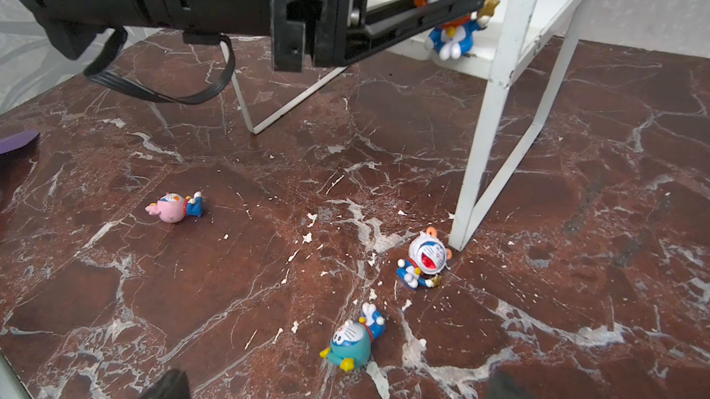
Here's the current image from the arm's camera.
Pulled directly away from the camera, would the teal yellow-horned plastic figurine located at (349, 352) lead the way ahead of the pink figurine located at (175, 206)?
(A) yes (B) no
B
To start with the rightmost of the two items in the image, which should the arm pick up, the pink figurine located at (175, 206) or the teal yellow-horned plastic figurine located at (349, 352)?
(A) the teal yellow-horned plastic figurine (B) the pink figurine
A
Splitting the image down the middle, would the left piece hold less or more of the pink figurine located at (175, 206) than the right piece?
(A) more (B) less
A
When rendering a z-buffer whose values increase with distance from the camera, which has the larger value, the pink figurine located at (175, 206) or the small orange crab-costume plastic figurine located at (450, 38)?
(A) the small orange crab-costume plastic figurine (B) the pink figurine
B
